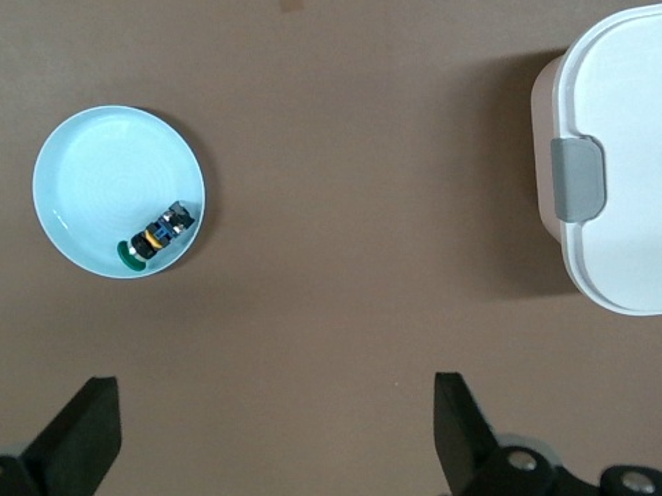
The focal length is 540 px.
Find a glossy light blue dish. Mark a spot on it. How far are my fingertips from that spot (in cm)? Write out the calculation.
Where the fingertips would meet: pixel (280, 384), depth ≈ 16.4 cm
Glossy light blue dish: pixel (112, 168), depth ≈ 57.1 cm
Ahead = object depth - fingertip depth = 57.1 - 16.4 = 40.7 cm
Right of the fingertips ≈ -20.6 cm
Down from the fingertips ≈ -7.7 cm
Straight-line distance = sqrt(ahead^2 + right^2 + down^2) = sqrt(40.7^2 + (-20.6)^2 + (-7.7)^2) = 46.3 cm
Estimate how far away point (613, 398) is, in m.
0.584
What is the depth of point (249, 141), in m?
0.561
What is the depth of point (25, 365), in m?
0.613
